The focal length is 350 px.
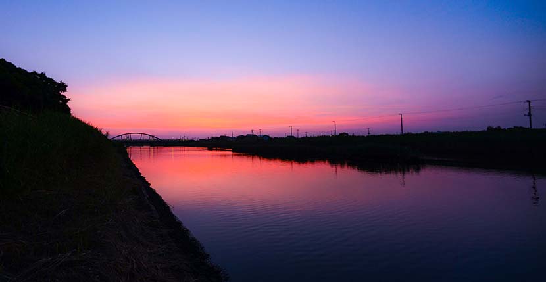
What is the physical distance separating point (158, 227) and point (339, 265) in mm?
3493

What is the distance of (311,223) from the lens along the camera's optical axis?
9.30 m

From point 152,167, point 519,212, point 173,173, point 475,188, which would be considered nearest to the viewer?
point 519,212

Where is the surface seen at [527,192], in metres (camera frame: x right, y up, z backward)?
(10.02, -2.02, -13.62)

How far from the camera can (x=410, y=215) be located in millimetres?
10047

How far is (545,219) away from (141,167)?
28307 millimetres

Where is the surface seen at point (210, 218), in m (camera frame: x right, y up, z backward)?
(-1.81, -2.24, -9.98)

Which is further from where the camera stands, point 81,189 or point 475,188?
point 475,188

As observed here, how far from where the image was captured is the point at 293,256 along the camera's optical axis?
6.80 meters

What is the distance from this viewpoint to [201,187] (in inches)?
654

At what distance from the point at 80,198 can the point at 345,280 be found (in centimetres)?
428

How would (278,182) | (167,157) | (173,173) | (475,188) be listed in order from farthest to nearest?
(167,157) → (173,173) → (278,182) → (475,188)

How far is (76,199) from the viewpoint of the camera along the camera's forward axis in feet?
15.3

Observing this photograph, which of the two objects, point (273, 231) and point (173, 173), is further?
point (173, 173)

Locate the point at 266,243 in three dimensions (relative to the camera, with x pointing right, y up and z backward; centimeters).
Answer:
(-15, -225, -759)

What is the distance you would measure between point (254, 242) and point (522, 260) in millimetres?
5248

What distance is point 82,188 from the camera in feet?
17.3

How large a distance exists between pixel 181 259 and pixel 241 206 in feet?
21.1

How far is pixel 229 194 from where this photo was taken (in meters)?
14.2

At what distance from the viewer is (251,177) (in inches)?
800

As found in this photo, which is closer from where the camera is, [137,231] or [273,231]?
[137,231]

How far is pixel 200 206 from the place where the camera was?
1178cm

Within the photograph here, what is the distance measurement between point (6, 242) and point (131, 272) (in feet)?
3.70
